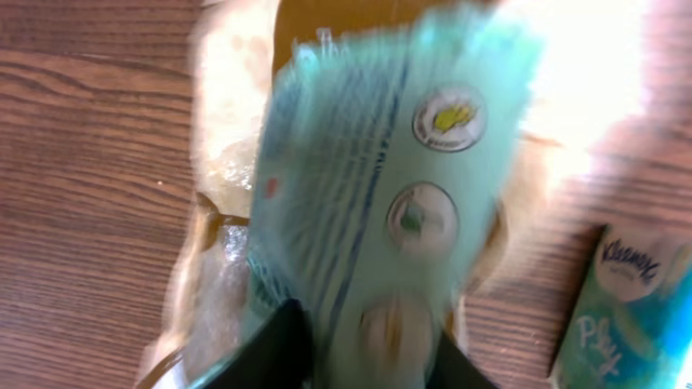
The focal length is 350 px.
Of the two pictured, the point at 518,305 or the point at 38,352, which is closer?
the point at 518,305

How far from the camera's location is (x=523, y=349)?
151 mm

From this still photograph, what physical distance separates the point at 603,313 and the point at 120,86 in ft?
0.717

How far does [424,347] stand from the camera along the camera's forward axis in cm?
6.9

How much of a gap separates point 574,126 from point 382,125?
0.083 m

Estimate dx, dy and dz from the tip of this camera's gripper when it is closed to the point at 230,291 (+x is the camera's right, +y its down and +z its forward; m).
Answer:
(-0.047, 0.006, 0.048)

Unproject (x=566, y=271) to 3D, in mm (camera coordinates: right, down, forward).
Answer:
(92, 32, 147)

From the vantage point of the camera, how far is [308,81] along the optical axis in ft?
0.446

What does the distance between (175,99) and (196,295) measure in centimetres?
8.7

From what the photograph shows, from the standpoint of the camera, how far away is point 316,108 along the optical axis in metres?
0.132

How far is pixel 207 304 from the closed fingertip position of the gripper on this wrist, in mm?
79

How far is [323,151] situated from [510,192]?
0.264 ft

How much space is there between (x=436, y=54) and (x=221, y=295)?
12.8 centimetres

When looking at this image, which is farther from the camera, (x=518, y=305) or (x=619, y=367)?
(x=518, y=305)

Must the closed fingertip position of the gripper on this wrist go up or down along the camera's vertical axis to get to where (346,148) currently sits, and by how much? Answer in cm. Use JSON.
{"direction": "up", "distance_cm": 5.0}

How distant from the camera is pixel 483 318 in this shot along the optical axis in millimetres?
151

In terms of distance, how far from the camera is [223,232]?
147mm

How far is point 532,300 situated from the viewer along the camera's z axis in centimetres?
14.9

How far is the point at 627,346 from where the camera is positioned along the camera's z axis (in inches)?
4.36

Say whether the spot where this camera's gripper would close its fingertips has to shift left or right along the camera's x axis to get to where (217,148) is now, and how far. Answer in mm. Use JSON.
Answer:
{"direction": "left", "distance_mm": 55}

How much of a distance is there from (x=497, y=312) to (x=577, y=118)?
88 mm

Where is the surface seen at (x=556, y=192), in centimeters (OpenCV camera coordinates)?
(8.7, -0.1, 14.5)

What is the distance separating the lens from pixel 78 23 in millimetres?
158

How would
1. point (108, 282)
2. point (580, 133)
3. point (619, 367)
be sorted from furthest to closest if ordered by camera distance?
point (108, 282) > point (580, 133) > point (619, 367)

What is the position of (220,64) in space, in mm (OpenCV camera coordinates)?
(-55, -57, 151)

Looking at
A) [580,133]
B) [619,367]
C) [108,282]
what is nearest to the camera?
[619,367]

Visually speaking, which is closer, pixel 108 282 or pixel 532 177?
pixel 532 177
